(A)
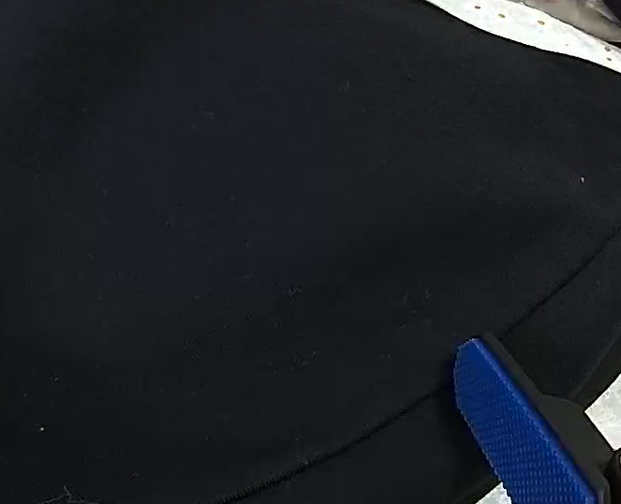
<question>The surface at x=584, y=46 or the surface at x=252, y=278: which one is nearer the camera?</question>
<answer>surface at x=252, y=278</answer>
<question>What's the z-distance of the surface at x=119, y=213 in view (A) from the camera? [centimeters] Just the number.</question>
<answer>10.9</answer>
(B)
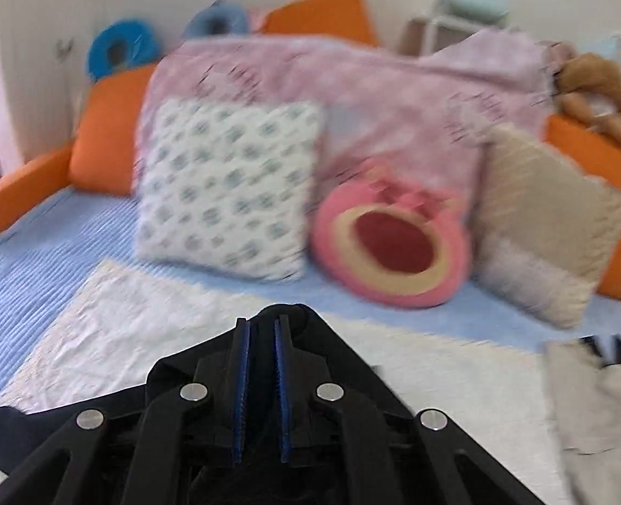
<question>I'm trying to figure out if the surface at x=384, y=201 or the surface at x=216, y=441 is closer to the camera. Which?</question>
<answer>surface at x=216, y=441</answer>
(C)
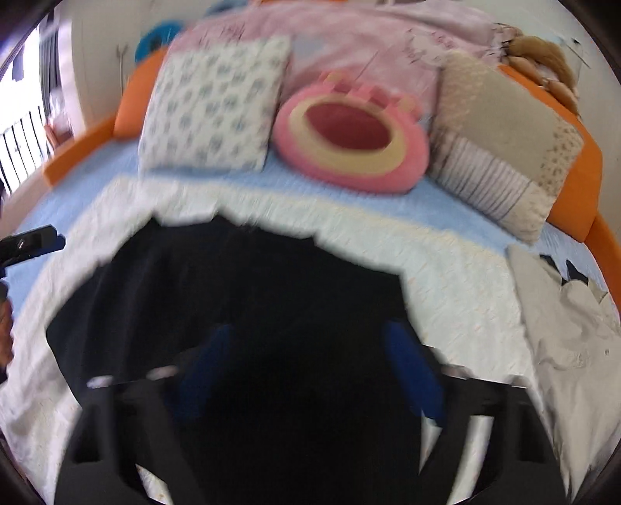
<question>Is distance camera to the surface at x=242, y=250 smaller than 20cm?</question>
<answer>no</answer>
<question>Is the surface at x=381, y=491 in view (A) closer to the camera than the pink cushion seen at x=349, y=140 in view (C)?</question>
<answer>yes</answer>
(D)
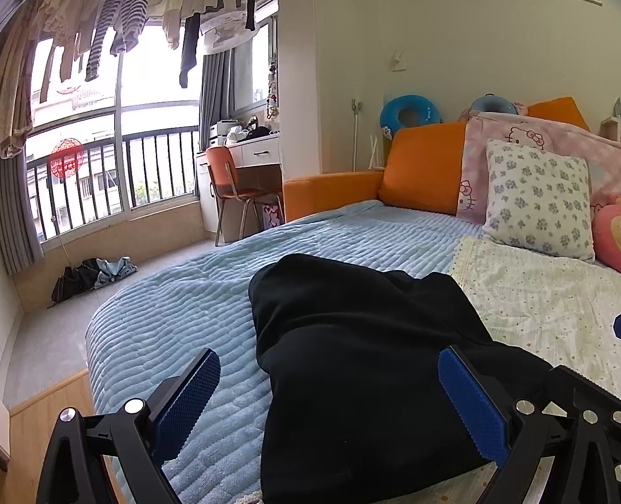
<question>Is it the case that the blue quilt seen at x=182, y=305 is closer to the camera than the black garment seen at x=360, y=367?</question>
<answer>no</answer>
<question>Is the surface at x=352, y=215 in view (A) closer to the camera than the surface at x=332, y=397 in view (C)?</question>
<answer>yes</answer>
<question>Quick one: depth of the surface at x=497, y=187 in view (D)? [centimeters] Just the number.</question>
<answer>68.0</answer>
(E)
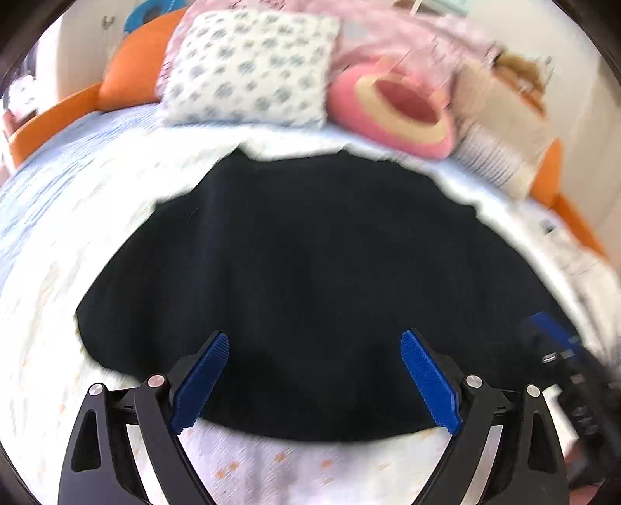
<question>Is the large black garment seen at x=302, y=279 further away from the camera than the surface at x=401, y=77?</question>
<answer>no</answer>
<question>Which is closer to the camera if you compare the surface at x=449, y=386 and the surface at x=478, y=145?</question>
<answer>surface at x=449, y=386</answer>
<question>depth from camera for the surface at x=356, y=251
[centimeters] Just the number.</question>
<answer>20.3</answer>
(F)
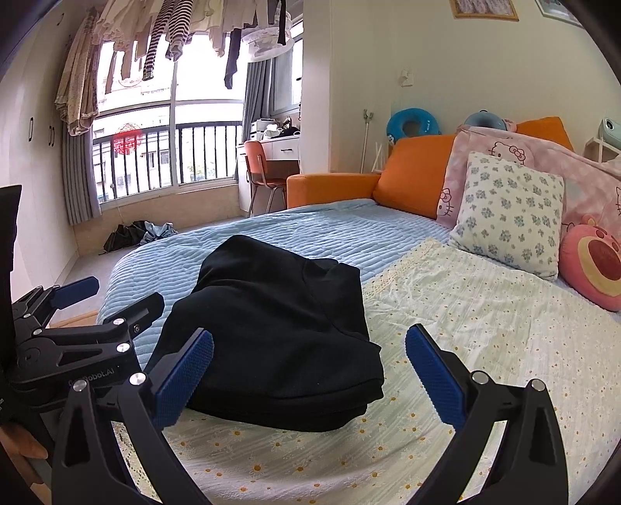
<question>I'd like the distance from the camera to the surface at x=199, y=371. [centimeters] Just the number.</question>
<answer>8.9</answer>
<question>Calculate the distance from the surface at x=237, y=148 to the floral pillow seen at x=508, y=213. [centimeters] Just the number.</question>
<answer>254.9</answer>
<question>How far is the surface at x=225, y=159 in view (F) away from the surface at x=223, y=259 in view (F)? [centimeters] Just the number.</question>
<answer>247.2</answer>
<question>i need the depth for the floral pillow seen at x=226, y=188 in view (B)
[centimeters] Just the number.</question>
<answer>66.1</answer>
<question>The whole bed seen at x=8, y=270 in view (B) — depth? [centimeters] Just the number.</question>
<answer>61.2</answer>
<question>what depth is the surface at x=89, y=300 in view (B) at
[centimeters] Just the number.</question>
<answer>59.6</answer>
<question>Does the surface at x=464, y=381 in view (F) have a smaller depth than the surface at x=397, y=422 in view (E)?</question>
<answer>yes</answer>
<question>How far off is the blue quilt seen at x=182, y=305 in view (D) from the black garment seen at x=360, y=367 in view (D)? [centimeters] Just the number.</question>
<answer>35.4</answer>
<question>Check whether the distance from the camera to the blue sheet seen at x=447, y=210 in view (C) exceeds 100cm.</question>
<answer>no</answer>
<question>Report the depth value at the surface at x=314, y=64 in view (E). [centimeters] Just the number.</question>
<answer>40.5</answer>
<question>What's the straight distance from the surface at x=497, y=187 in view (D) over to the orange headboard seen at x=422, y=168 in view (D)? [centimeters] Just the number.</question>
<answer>36.8</answer>
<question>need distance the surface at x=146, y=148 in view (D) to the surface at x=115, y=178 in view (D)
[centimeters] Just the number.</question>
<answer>38.9</answer>
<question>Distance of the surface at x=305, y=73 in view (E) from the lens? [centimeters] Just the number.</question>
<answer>40.1</answer>
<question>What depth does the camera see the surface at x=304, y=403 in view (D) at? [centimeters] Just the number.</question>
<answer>18.7</answer>
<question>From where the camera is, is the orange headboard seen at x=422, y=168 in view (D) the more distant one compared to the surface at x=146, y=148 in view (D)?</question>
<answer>no</answer>
